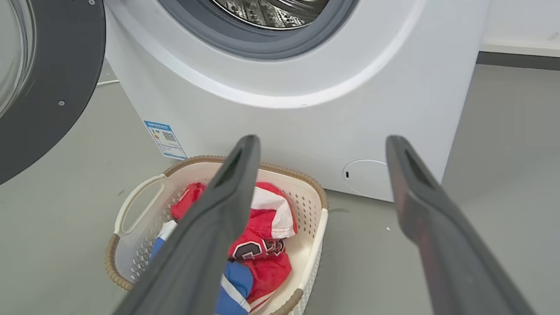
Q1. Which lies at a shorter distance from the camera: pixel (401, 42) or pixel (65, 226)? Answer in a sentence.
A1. From the camera's viewpoint, the closer of pixel (401, 42) and pixel (65, 226) is pixel (401, 42).

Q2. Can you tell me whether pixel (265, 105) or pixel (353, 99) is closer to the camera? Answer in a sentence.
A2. Comparing how far pixel (265, 105) and pixel (353, 99) are from the camera, the nearer is pixel (353, 99).

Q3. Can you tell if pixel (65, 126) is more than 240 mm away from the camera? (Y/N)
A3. Y

